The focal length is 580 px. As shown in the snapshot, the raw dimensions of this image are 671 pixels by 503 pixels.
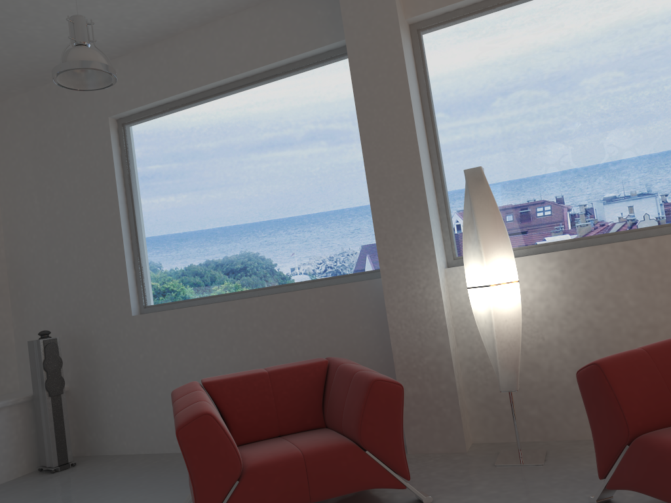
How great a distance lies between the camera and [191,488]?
3.08 m

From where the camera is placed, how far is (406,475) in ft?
9.71

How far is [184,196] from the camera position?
506cm

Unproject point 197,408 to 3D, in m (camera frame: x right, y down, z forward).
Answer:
(-0.67, 0.76, 2.82)

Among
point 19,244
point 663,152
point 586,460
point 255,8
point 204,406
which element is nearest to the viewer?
point 204,406

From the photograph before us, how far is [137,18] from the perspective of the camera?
15.0ft

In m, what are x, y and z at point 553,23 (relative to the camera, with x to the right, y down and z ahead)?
(1.46, -1.52, 3.89)

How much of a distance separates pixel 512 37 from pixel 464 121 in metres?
0.64

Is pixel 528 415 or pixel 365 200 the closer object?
pixel 528 415

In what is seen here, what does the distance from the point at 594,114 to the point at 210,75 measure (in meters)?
2.97

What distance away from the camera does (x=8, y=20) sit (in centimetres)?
434

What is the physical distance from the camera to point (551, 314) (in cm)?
375

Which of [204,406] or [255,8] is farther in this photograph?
[255,8]

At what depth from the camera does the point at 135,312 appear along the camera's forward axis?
16.9 ft

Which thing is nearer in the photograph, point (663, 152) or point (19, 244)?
point (663, 152)

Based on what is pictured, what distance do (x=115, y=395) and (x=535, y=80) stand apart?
14.1 ft

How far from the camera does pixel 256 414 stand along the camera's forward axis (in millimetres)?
3384

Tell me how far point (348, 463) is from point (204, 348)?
227 centimetres

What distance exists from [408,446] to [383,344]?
719mm

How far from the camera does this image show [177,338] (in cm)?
492

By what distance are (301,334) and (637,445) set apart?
101 inches

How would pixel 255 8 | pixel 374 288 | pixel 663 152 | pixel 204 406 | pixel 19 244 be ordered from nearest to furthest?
pixel 204 406 < pixel 663 152 < pixel 374 288 < pixel 255 8 < pixel 19 244

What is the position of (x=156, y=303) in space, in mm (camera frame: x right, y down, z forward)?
(-1594, 463, 5170)
